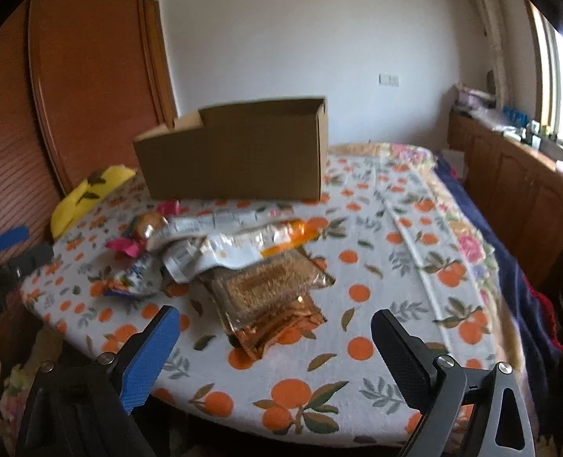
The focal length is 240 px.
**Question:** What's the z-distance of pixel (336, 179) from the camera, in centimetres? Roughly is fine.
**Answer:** 39

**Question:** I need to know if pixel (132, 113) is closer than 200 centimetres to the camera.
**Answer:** Yes

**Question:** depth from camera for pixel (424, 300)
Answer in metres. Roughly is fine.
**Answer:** 0.19

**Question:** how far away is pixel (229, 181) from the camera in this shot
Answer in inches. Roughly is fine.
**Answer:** 14

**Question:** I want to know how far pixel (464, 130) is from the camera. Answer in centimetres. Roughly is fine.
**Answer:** 138

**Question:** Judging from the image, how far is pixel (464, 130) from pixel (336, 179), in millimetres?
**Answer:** 1823

